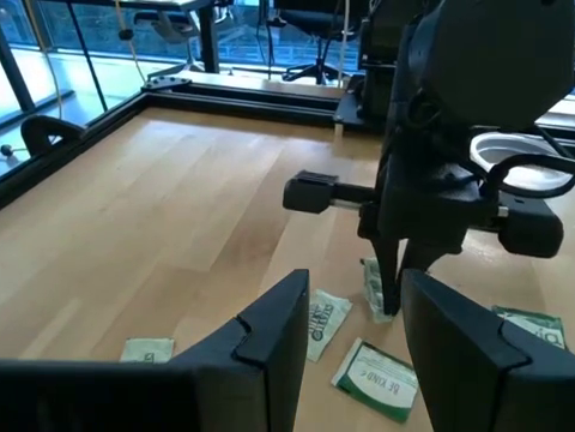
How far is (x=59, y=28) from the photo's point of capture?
3.155 metres

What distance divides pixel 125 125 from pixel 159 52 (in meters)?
2.856

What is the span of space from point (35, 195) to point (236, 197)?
21.9cm

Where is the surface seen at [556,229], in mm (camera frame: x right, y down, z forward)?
(170, 9, 234)

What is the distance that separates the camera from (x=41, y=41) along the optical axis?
3108 millimetres

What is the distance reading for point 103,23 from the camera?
2.992 m

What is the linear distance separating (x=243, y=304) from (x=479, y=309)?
0.252 m

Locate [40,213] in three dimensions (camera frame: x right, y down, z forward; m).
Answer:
(-0.253, -0.003, 0.409)

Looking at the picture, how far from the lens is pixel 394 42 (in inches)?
18.03

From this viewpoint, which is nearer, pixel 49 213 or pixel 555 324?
pixel 555 324

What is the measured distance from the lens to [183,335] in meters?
0.289

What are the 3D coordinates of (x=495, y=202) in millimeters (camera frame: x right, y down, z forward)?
(109, -7, 196)

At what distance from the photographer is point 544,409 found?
47 millimetres

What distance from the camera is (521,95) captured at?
0.163 meters

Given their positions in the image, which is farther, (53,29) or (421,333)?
(53,29)

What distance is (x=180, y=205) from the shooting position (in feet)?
1.380

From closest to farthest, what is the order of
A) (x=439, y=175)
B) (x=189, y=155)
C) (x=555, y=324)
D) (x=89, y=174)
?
(x=439, y=175) → (x=555, y=324) → (x=89, y=174) → (x=189, y=155)

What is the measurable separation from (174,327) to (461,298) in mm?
253

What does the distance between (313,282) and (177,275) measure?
11.6 cm

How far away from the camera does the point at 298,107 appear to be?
60.1 cm

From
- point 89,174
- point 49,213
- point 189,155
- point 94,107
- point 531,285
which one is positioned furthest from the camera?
point 94,107

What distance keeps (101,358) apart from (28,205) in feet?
0.756

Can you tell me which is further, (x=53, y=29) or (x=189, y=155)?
(x=53, y=29)
